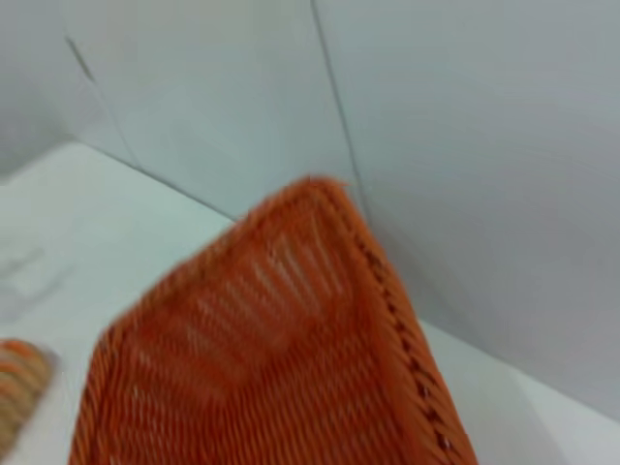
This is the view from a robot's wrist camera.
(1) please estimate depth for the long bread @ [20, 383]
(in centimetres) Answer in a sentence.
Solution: Measured from the camera, the long bread @ [20, 383] is 45.7 centimetres away.
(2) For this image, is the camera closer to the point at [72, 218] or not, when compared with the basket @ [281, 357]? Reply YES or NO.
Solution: NO
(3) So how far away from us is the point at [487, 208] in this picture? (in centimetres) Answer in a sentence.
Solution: The distance from the camera to the point at [487, 208] is 31.4 centimetres.
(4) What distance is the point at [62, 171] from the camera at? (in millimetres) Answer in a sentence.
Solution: The camera sees the point at [62, 171] at a depth of 760 millimetres.
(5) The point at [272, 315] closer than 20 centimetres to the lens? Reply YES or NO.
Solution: NO
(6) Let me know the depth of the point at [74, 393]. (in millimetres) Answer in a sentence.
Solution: The point at [74, 393] is at a depth of 464 millimetres.
